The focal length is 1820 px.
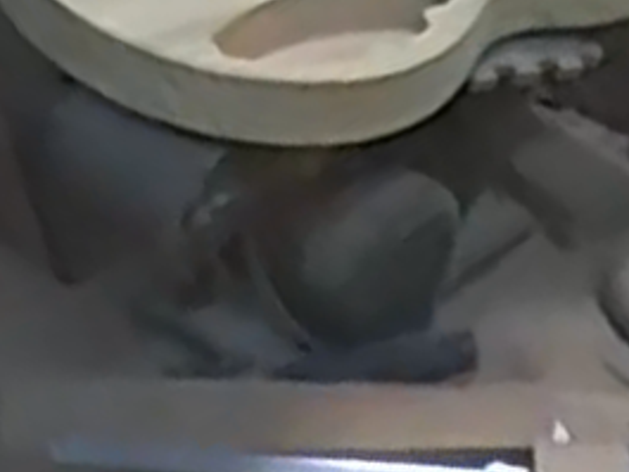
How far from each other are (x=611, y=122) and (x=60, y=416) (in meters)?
0.635

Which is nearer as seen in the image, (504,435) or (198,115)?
(198,115)

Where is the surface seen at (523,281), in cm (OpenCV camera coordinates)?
(15.7, 3.4, 141.0)

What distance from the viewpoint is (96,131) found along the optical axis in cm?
103.4

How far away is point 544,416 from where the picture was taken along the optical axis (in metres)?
1.192

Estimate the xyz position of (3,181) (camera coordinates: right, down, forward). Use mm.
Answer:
(-324, -56, 1881)

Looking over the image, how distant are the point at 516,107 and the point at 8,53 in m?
0.623

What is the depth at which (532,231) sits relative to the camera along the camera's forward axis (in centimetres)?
138.7

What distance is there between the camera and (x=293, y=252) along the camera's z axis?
116.8 cm

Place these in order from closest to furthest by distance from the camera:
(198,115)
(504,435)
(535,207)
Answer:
(198,115)
(504,435)
(535,207)

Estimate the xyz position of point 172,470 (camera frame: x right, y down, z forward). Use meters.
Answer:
(-0.089, 0.146, 1.139)

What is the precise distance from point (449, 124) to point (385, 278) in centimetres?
19.1

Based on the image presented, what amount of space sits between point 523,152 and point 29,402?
1.504 feet

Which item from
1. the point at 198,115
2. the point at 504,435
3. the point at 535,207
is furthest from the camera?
the point at 535,207

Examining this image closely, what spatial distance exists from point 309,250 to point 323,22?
176mm

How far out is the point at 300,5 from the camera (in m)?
1.048

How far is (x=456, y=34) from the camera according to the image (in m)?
1.059

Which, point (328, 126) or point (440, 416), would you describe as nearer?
point (328, 126)

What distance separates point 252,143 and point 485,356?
32.3 centimetres

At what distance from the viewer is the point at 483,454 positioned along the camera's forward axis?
1.159m

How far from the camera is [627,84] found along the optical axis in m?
1.579

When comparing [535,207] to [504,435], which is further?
[535,207]

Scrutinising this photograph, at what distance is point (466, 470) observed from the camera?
1146 mm
